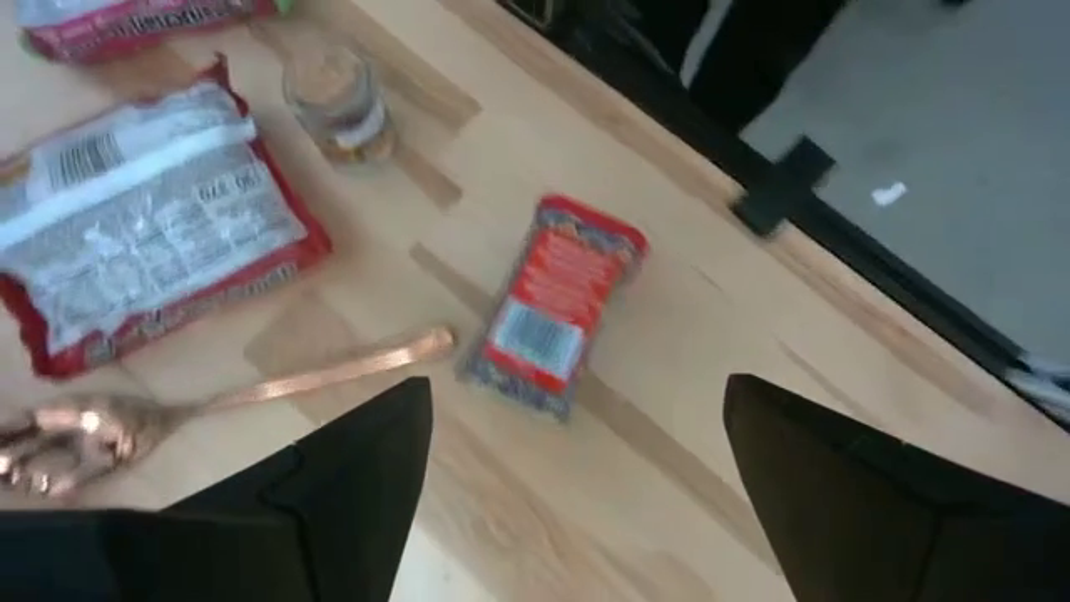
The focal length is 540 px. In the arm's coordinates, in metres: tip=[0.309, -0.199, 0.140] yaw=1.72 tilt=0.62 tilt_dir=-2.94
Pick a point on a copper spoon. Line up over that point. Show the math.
Copper spoon: at (102, 428)
Where the gripper would land: (575, 432)
Error right in the picture: about -0.213 m
Error up in the picture: about 0.001 m
Picture right, in the arm's axes = (cos(yaw), sin(yaw)) = (cos(1.72), sin(1.72)) = (-0.149, 0.989)
Picture up, in the arm's axes = (-sin(yaw), cos(yaw)) = (-0.989, -0.149)
Move = error right * picture right + error up * picture up = -0.213 * (-0.149, 0.989) + 0.001 * (-0.989, -0.149) = (0.031, -0.211) m
Target = tip + move = (0.309, -0.199) + (0.031, -0.211) = (0.340, -0.410) m
Distance to move = sqrt(0.031^2 + (-0.211)^2) = 0.213 m
Lined up to begin with (within 0.02 m)? 0.213 >= 0.02, so no
